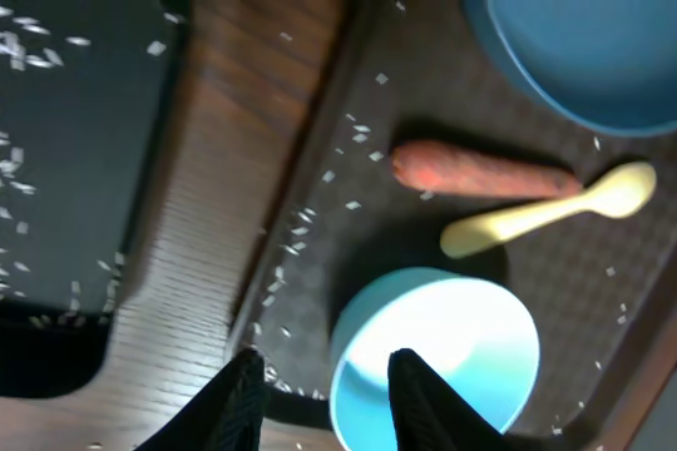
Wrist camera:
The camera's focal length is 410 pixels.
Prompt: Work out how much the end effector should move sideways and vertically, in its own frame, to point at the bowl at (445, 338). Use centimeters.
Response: right 7.9 centimeters, then down 10.5 centimeters

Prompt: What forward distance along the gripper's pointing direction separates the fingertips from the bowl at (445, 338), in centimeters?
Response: 13.0 centimeters

